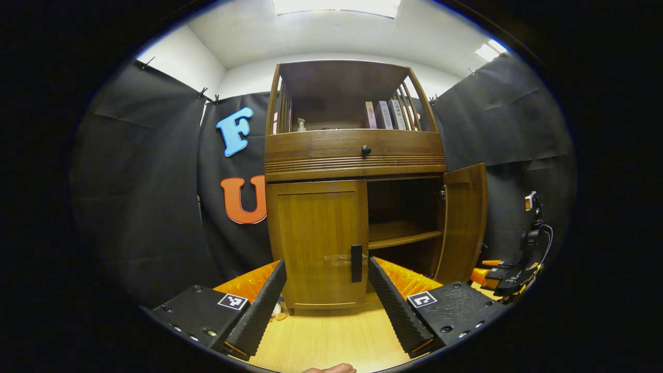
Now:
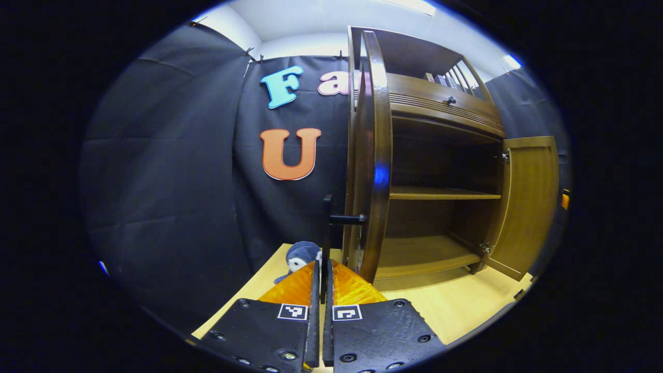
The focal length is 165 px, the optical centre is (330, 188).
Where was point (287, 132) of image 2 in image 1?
[242, 181]
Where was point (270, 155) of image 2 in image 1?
[230, 202]
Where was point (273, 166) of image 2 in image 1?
[234, 211]
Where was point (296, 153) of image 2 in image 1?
[252, 199]
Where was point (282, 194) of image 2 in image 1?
[245, 234]
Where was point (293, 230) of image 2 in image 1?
[260, 263]
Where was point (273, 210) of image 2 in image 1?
[240, 247]
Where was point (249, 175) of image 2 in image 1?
[216, 219]
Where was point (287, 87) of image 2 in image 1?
[239, 132]
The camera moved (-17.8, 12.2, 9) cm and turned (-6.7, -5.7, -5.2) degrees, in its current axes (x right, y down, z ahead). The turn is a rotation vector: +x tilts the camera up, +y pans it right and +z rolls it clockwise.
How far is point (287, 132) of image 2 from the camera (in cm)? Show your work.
Match in image 1: (242, 181)
Lens distortion: too large to triangulate
Depth ≈ 75.4 cm
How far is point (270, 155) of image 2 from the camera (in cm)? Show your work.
Match in image 1: (230, 202)
Lens distortion: too large to triangulate
Depth ≈ 76.1 cm
